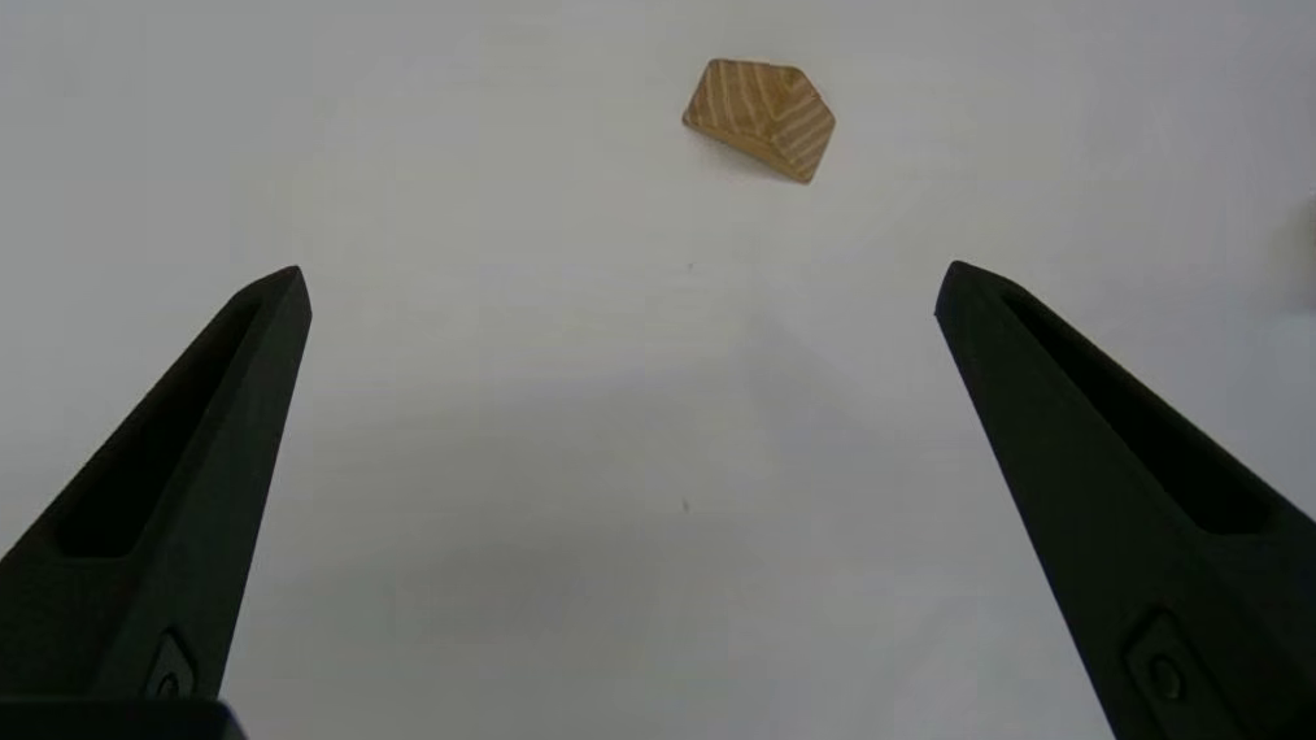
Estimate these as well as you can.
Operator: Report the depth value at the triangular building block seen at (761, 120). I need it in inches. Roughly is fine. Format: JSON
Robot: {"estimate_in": 10}
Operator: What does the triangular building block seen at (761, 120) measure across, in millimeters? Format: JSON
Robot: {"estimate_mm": 31}
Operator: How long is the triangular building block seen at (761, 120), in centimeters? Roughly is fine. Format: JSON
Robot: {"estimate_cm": 5}
